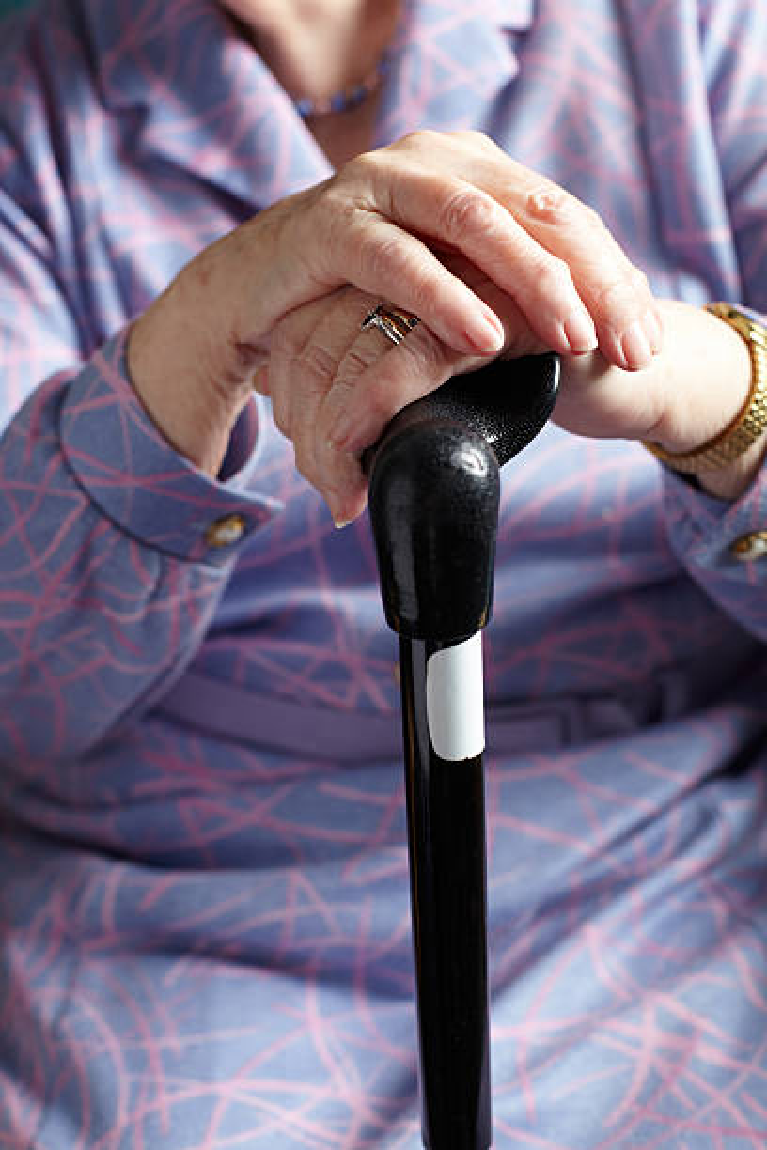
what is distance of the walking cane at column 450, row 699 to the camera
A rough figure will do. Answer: Roughly 52 cm from the viewpoint.
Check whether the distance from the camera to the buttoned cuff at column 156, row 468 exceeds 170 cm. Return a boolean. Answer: False
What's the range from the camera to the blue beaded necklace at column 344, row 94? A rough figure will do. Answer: 83 cm or so.
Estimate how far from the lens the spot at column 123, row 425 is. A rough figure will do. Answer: Its depth is about 69 cm.
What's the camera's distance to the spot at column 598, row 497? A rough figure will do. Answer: Depth: 78 cm.
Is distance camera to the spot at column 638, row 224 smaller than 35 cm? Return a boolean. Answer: False
